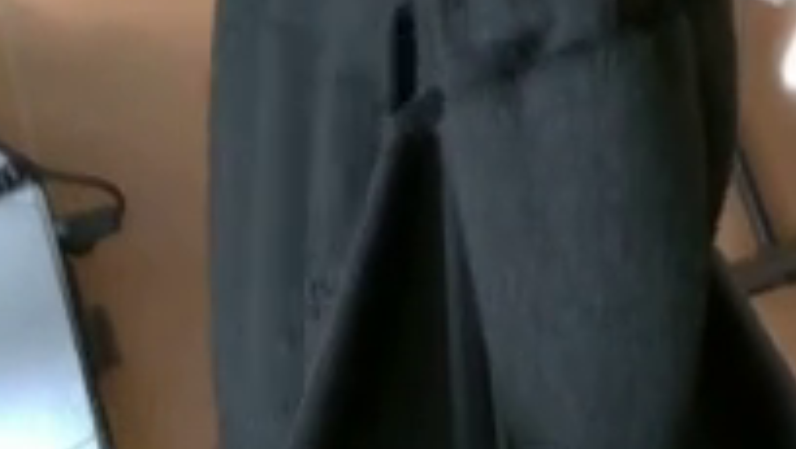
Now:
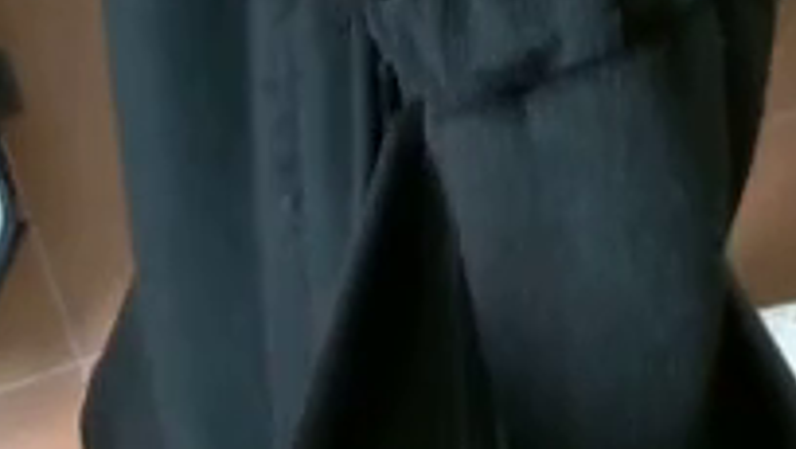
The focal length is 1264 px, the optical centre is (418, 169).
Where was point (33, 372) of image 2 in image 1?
out of view
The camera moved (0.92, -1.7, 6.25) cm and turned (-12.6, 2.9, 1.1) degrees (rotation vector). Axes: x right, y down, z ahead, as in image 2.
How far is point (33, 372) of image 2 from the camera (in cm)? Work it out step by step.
Same point in image 1: out of view, so can't triangulate
Estimated depth ≈ 111.9 cm
